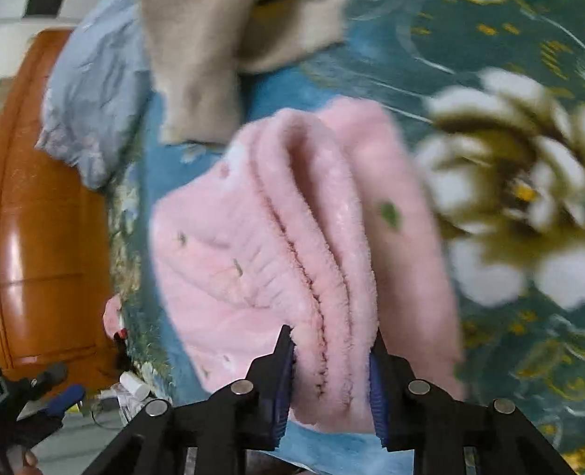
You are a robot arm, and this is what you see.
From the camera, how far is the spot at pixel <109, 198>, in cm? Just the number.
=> 90.5
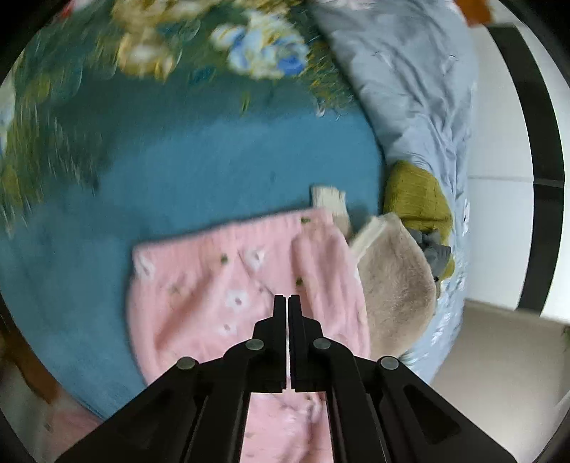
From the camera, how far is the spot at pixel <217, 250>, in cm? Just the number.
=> 26.6
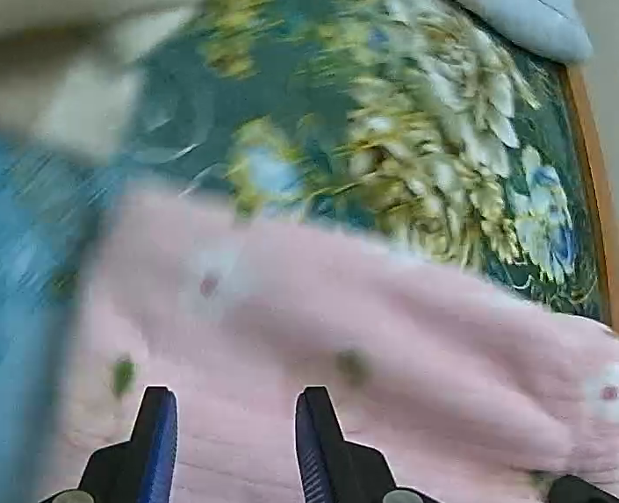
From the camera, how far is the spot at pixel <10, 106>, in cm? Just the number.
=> 30.0
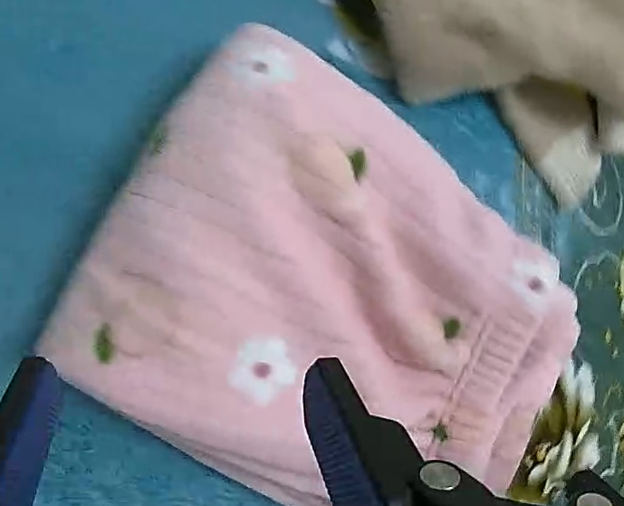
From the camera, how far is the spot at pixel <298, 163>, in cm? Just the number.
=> 28.9
